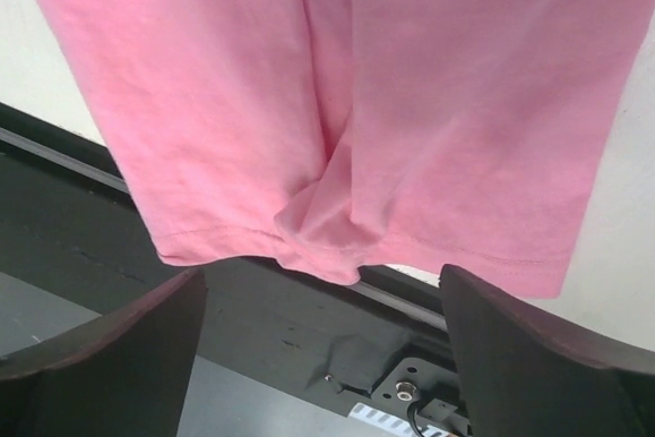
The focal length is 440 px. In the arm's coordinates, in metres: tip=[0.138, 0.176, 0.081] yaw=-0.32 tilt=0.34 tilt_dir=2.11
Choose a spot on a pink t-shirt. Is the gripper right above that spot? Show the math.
Pink t-shirt: pixel (326, 110)
Spot straight below the gripper: (361, 186)
Error right in the picture ≈ -0.018 m
Error up in the picture ≈ 0.029 m
Picture right, in the arm's axes = (cos(yaw), sin(yaw)) = (cos(-0.32), sin(-0.32)) = (0.949, -0.315)
Picture up, in the arm's axes = (-sin(yaw), cos(yaw)) = (0.315, 0.949)
Move = error right × picture right + error up × picture up = -0.018 × (0.949, -0.315) + 0.029 × (0.315, 0.949) = (-0.008, 0.033) m
Target = tip + move = (0.138, 0.176) + (-0.008, 0.033) = (0.130, 0.209) m
Distance to move = √((-0.008)² + 0.033²) = 0.034 m
Lined up (within 0.02 m)? 0.034 ≥ 0.02, so no
